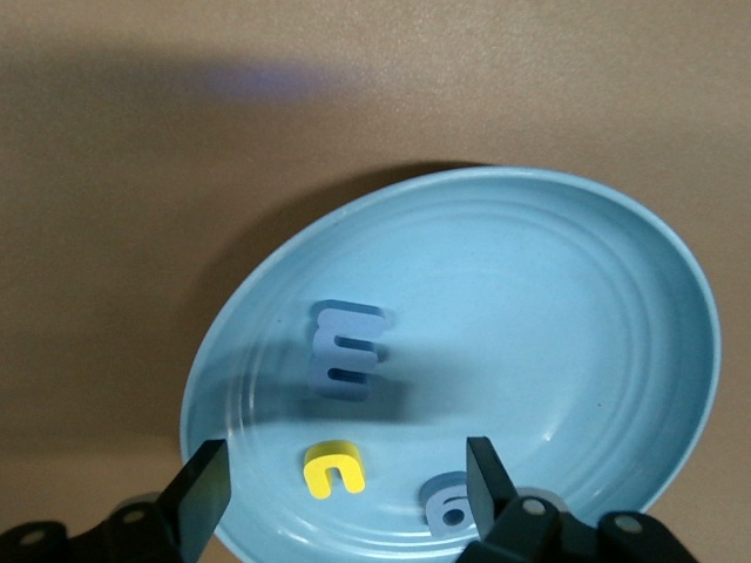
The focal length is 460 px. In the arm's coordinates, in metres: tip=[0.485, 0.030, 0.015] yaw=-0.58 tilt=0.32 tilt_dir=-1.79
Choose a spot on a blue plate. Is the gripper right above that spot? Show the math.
Blue plate: pixel (548, 310)
Going straight down, the gripper lands at: (345, 415)
Gap right in the picture ≈ 0.080 m
Gap up in the picture ≈ 0.040 m
Picture right, in the arm's axes = (cos(yaw), sin(yaw)) = (cos(-0.58), sin(-0.58)) = (0.836, -0.548)
Picture up, in the arm's axes = (-sin(yaw), cos(yaw)) = (0.548, 0.836)
Move = gap right × picture right + gap up × picture up = 0.080 × (0.836, -0.548) + 0.040 × (0.548, 0.836) = (0.089, -0.010) m
Target = tip + move = (0.485, 0.030) + (0.089, -0.010) = (0.574, 0.020) m
Length of the move = √(0.089² + (-0.010)²) = 0.090 m
Lined up (within 0.02 m)? 0.090 ≥ 0.02, so no
